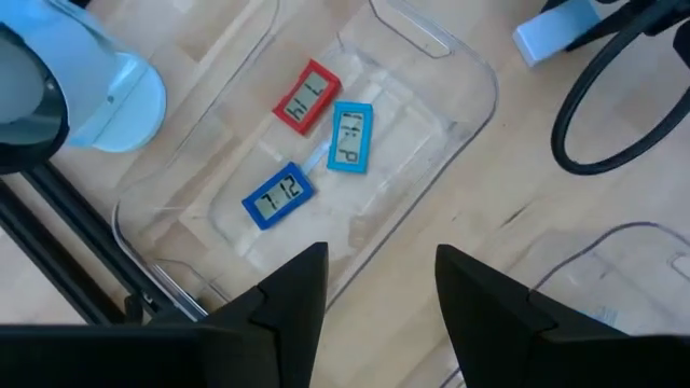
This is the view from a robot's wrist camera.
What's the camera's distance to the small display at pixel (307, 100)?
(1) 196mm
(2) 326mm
(2) 326mm
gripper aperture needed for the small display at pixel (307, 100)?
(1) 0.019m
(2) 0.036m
(2) 0.036m
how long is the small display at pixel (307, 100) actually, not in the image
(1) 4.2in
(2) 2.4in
(2) 2.4in
